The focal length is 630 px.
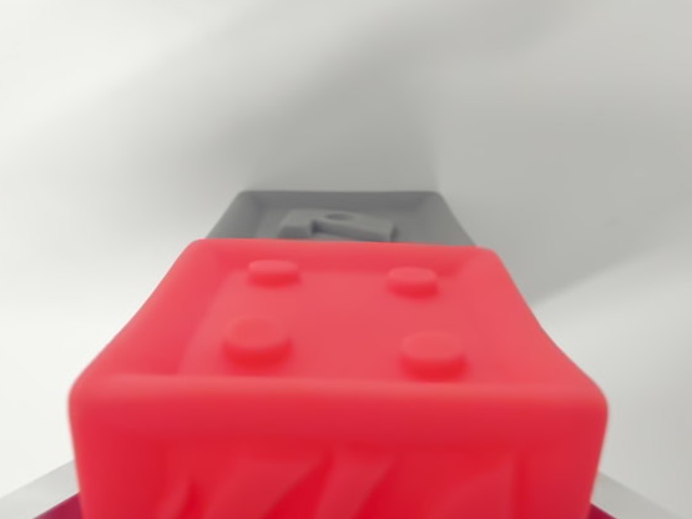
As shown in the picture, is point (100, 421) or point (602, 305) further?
point (602, 305)

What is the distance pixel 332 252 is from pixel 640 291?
0.115m

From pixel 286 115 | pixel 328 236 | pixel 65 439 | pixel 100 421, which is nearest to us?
pixel 100 421

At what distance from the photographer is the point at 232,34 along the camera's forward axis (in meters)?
0.156

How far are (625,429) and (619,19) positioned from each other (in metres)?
0.117

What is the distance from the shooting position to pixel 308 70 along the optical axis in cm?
15.9

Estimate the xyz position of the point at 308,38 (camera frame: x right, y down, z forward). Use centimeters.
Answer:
(-0.9, -5.5, 15.6)

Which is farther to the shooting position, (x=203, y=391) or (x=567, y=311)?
(x=567, y=311)

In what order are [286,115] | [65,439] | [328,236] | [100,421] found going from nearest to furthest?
[100,421], [328,236], [286,115], [65,439]

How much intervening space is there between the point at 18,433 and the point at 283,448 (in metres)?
0.158

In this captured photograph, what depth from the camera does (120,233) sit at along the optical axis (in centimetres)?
17.2

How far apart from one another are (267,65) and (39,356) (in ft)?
0.348

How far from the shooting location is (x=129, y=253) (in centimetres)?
17.4

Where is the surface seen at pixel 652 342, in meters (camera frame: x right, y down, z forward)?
(0.088, 0.024, 0.182)

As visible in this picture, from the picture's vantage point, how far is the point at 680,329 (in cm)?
18.1

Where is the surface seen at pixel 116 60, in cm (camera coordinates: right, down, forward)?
(-5.7, -5.0, 15.8)

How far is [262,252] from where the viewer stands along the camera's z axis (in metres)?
0.099

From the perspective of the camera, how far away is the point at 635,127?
0.163 meters

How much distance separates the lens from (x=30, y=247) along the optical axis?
0.569 feet

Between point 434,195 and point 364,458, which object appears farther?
point 434,195

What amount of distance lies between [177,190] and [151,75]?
3.0 cm

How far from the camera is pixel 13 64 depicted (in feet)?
0.519

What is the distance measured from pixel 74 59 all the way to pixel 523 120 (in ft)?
0.375
